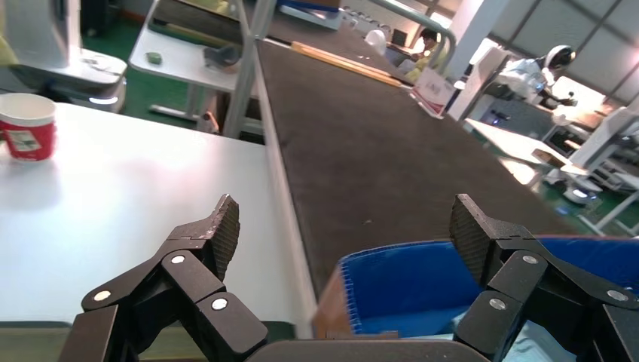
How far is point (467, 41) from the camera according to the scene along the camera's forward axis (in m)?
3.942

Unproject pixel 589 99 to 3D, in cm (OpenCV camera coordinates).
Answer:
(367.4, -116.5, 446.7)

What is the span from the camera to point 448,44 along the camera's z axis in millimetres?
1169

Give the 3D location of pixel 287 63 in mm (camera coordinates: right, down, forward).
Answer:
(-92, -322, 878)

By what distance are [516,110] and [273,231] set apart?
3.618 m

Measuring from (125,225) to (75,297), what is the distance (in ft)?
0.475

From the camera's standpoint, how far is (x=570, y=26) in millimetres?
4277

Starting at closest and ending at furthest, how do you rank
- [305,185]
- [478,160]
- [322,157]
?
[305,185] < [322,157] < [478,160]

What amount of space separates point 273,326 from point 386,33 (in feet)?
15.612

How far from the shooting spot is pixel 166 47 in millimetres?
1295

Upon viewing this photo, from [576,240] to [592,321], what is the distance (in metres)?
0.342

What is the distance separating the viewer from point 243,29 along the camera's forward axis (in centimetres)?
109.4

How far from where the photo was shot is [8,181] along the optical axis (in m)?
0.528

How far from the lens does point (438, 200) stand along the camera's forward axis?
22.39 inches

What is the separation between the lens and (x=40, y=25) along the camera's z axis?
1489 mm

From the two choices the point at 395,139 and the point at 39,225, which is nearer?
the point at 39,225

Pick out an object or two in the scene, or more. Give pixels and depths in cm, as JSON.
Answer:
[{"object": "red cup", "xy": [26, 128], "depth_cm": 52.7}]
